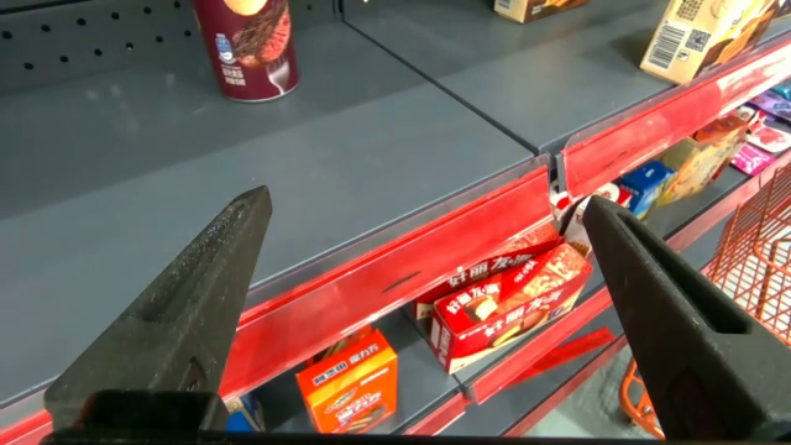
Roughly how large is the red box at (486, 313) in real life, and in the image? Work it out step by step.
True size: about 25.2 cm
Opposite edges: (431, 343), (587, 262)
Size in pixels = sqrt((587 - 431)^2 + (343 - 262)^2) = 176 px
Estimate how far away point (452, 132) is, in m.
0.288
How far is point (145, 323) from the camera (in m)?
0.078
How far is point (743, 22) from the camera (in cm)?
31.1
